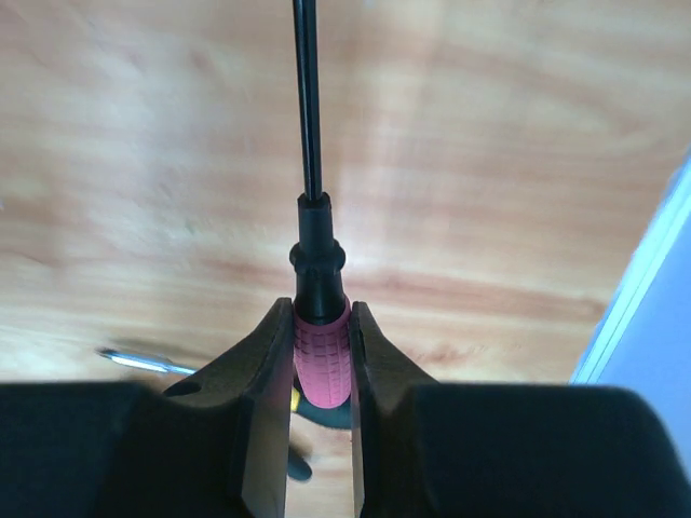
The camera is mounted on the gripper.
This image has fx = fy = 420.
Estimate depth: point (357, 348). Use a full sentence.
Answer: The photo places point (357, 348) at a depth of 10.1 cm.
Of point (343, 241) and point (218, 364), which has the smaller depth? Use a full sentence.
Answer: Out of point (343, 241) and point (218, 364), closest to the camera is point (218, 364).
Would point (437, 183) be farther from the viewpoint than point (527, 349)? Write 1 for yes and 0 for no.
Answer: 0
